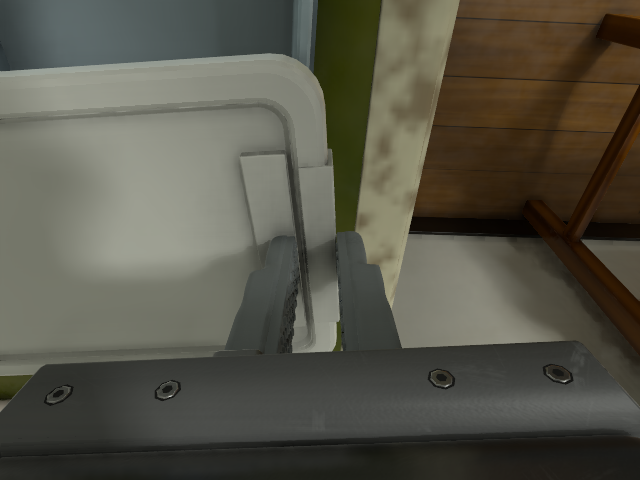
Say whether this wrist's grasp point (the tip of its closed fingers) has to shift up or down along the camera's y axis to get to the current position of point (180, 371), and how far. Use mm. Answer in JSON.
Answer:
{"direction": "down", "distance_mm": 20}

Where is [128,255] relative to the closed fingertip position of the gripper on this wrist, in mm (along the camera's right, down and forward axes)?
(-85, 1, 4)

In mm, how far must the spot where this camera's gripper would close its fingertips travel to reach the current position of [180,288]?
70

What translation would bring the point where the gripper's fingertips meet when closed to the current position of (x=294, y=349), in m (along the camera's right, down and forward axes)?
(-0.013, 0.054, 0.040)

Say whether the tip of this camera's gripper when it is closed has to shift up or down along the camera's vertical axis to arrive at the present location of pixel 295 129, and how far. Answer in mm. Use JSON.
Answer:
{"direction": "up", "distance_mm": 44}

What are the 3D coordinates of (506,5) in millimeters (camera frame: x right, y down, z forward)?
(421, -529, 844)

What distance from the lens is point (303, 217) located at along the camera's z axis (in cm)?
15.0

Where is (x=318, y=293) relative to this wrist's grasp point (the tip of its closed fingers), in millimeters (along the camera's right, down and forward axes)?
(0, 19, 11)

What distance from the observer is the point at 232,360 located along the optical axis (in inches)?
2.97

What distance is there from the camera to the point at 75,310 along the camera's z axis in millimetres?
189

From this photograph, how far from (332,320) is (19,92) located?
150 mm

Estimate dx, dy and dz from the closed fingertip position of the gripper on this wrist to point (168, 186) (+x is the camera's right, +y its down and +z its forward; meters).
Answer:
(-0.059, -0.027, -0.016)

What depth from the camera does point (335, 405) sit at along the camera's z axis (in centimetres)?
6.4

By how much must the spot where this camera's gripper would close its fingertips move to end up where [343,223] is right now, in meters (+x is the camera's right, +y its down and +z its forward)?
(0.021, -0.020, 0.158)

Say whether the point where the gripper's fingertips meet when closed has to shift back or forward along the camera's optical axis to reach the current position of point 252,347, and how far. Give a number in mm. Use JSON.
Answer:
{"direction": "back", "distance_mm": 67}

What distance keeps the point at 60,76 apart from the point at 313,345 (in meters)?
0.157

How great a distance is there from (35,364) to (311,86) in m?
0.213

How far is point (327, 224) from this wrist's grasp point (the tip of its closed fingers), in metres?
0.018

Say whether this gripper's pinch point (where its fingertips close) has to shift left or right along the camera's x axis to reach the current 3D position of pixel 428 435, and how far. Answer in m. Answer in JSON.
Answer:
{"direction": "right", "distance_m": 0.018}

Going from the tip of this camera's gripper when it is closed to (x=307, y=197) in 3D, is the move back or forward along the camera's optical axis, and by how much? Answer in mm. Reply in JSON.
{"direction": "back", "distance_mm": 19}
